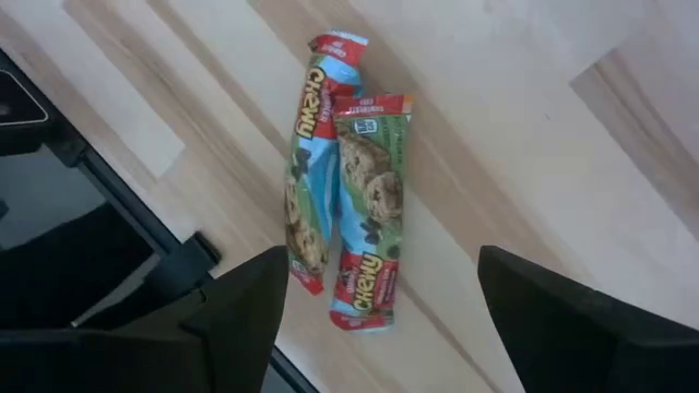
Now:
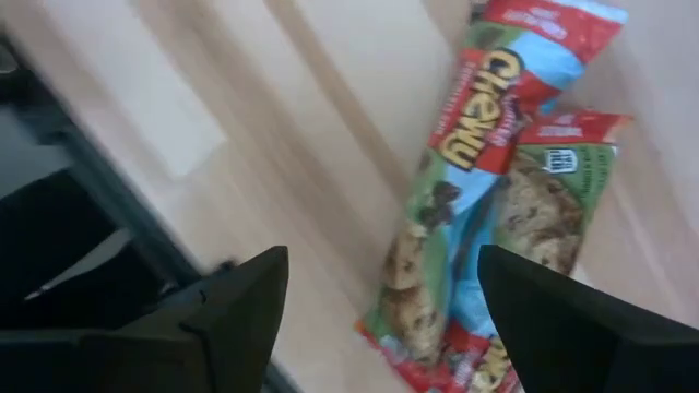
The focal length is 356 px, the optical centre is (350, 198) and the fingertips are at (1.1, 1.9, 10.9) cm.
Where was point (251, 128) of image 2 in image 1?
[200, 137]
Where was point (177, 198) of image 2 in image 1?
[158, 192]
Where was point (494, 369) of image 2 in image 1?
[367, 275]
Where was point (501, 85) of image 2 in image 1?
[316, 87]
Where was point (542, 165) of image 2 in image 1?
[351, 129]
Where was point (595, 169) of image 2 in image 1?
[392, 129]
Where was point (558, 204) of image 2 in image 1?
[370, 153]
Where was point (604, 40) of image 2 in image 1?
[360, 56]
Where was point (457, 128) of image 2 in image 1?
[301, 115]
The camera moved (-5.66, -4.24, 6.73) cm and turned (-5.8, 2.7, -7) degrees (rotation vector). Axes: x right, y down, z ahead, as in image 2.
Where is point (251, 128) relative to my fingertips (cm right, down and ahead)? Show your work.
Same point in image 1: (200, 137)
Lens distortion: small
Corrected for the turn = (200, 137) rotated by (5.8, -2.7, 7) degrees = (187, 78)
Shift in x = 187 - 251 = -64 px
Pixels from centre = 187 - 350 = -163 px
Depth = (focal length · move right - pixels from centre · move ahead) / shift = (356 · (-5.66) - (-163) · 6.73) / (-64) = (-2014.96 - (-1096.99)) / (-64) = -917.97 / (-64) = 14.3 cm
Right of the camera = (x - centre x) · depth / focal length = (251 - 350) · 14.3 / 356 = -4.0 cm
Down from the camera = (y - centre y) · depth / focal length = (128 - 198) · 14.3 / 356 = -2.8 cm
Offset = (right, down, depth) - fingertips = (-4.0, -2.8, 14.3) - (1.1, 1.9, 10.9) = (-5.1, -4.7, 3.4) cm
Would closing now pinch that exact spot? no
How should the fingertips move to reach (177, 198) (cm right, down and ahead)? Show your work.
Same point in image 1: (158, 192)
Lens distortion: small
Corrected for the turn = (158, 192) rotated by (5.8, -2.7, 7) degrees = (138, 130)
Shift in y = 130 - 198 = -68 px
Pixels from centre = 130 - 198 = -68 px
Depth = (focal length · move down - pixels from centre · move ahead) / shift = (356 · (-4.24) - (-68) · 6.73) / (-68) = (-1509.44 - (-457.64)) / (-68) = -1051.8 / (-68) = 15.5 cm
Right of the camera = (x - centre x) · depth / focal length = (177 - 350) · 15.5 / 356 = -7.5 cm
Down from the camera = (y - centre y) · depth / focal length = (198 - 198) · 15.5 / 356 = 0.0 cm
Offset = (right, down, depth) - fingertips = (-7.5, 0.0, 15.5) - (1.1, 1.9, 10.9) = (-8.6, -1.9, 4.6) cm
Would closing now pinch that exact spot? no
